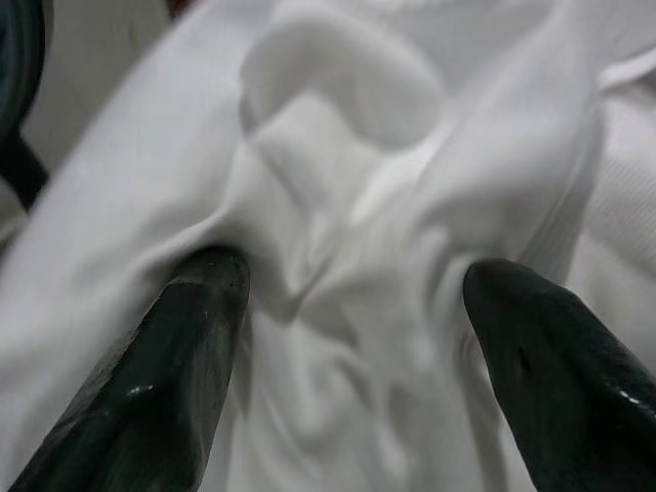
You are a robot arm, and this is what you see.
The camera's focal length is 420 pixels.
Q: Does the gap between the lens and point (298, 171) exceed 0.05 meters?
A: Yes.
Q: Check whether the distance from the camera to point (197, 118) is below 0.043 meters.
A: No.
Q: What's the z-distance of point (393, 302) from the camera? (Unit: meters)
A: Approximately 0.10 meters.
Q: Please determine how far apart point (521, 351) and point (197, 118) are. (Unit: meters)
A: Approximately 0.08 meters.
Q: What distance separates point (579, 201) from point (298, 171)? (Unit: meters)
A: Approximately 0.07 meters.
